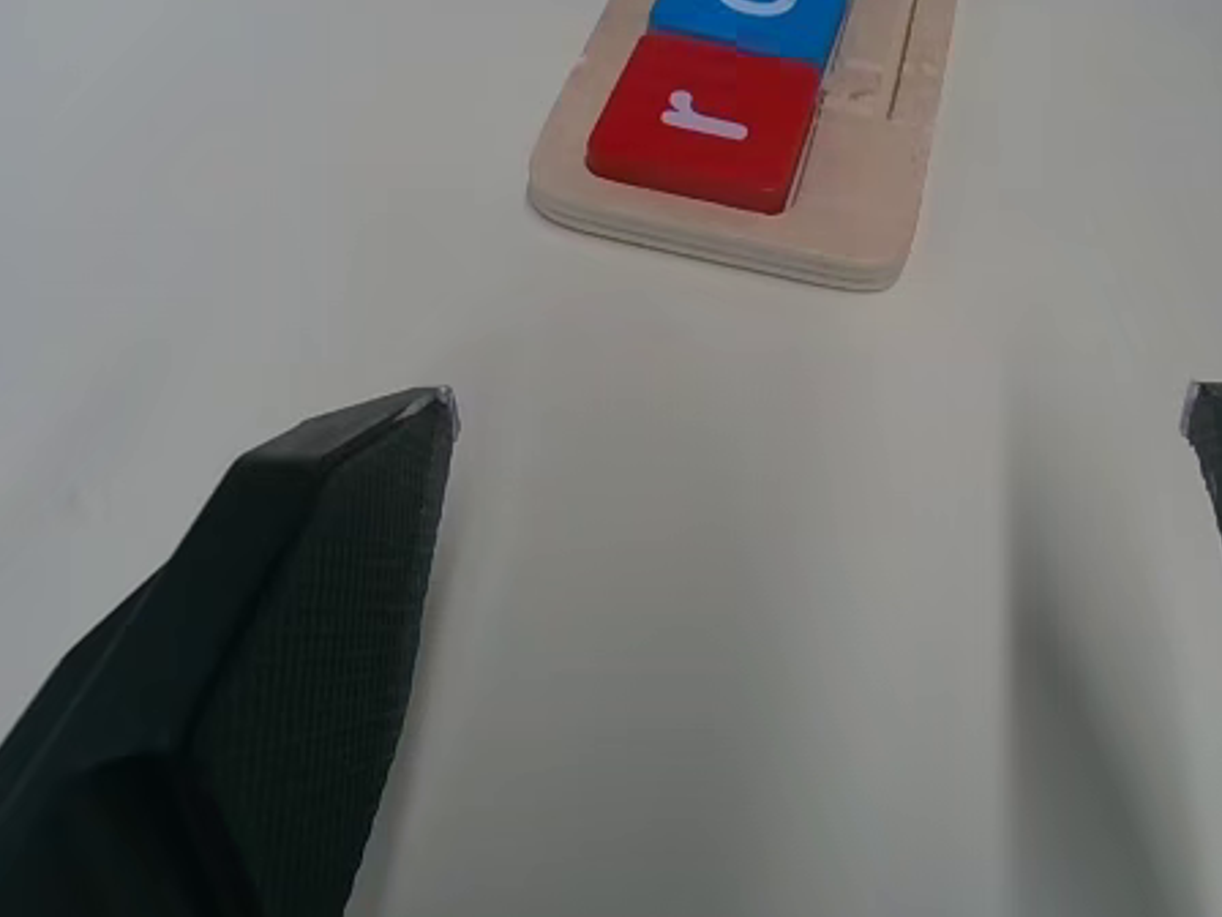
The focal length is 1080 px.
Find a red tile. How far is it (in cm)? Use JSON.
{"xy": [702, 121], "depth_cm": 18.2}
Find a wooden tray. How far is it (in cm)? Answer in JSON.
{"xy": [841, 236], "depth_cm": 17.5}
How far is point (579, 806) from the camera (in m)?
0.126
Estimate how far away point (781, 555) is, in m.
0.147
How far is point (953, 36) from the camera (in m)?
0.217
